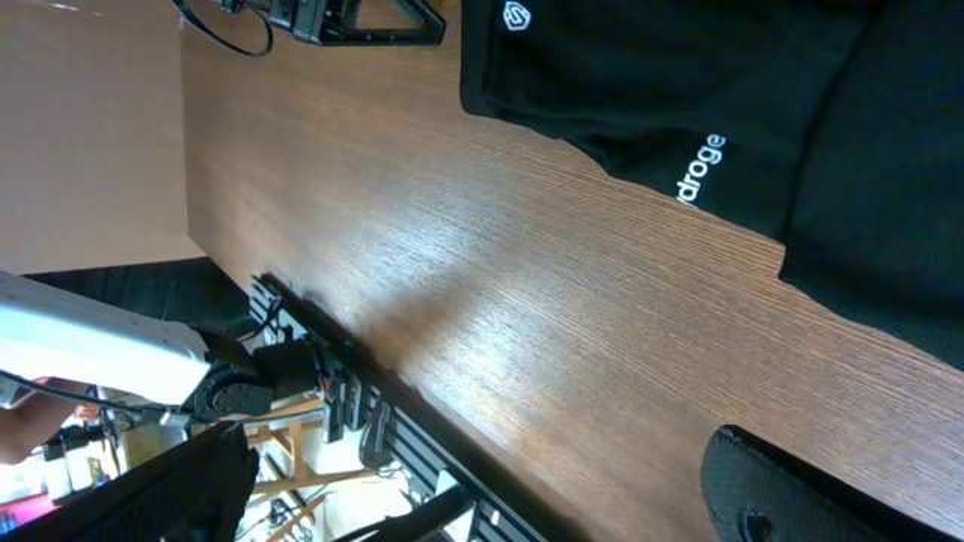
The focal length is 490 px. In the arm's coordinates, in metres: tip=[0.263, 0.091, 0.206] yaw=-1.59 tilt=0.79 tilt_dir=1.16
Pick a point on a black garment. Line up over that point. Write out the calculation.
Black garment: at (805, 80)
Where the gripper would land: (767, 291)
Offset right in the image: about 0.013 m
Offset up in the image: about 0.098 m
Image right, in the arm's axes = (cos(yaw), sin(yaw)) = (cos(-1.59), sin(-1.59)) = (-0.019, -1.000)
Image up, in the arm's axes = (-sin(yaw), cos(yaw)) = (1.000, -0.019)
Move = offset right * image right + offset up * image up = 0.013 * (-0.019, -1.000) + 0.098 * (1.000, -0.019) = (0.098, -0.015) m
New position = tip + move = (0.263, 0.091) + (0.098, -0.015) = (0.361, 0.076) m
Distance to move = sqrt(0.098^2 + (-0.015)^2) = 0.099 m
Lined up before moving (within 0.02 m)? 0.099 >= 0.02, so no
